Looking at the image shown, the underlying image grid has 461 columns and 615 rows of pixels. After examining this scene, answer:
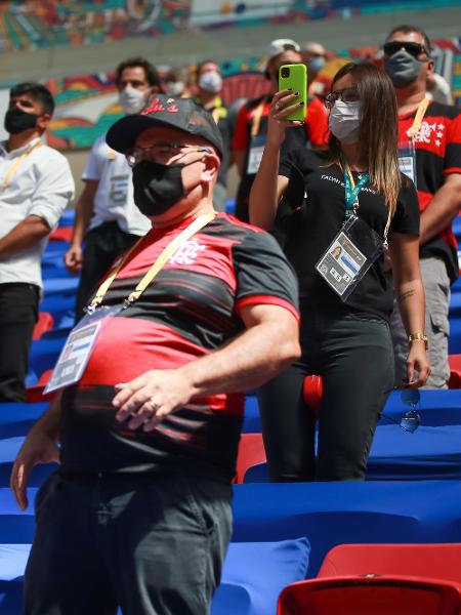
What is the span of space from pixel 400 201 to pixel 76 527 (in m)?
2.68

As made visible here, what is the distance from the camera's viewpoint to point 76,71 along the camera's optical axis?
24594mm

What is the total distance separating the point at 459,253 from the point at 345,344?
185 inches

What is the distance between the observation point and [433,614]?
14.9 ft

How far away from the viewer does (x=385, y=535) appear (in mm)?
6242

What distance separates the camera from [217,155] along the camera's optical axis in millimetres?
4812

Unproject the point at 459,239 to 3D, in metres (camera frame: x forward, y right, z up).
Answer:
(13.96, 1.34, 0.40)

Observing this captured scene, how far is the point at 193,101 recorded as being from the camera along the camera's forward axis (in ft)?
15.8

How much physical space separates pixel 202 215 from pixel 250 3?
20755mm

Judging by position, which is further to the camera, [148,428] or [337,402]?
[337,402]

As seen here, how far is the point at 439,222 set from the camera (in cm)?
815

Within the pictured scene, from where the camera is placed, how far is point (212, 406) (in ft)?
13.8

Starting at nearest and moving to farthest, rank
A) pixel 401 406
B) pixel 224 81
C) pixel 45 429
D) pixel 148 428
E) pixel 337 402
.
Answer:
pixel 148 428
pixel 45 429
pixel 337 402
pixel 401 406
pixel 224 81

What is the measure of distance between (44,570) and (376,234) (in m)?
2.51

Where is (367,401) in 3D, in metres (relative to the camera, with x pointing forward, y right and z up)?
(5.86, 0.34, -0.23)

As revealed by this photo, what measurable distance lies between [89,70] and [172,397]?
68.3ft

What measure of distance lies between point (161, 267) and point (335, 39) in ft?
62.6

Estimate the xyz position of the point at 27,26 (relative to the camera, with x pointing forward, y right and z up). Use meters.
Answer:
(27.06, -2.31, 3.20)

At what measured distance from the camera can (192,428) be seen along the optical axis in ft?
13.6

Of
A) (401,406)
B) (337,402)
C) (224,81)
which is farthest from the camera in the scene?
(224,81)

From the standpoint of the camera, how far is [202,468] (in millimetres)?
4141

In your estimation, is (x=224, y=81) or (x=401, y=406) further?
(x=224, y=81)

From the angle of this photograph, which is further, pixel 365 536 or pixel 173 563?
pixel 365 536
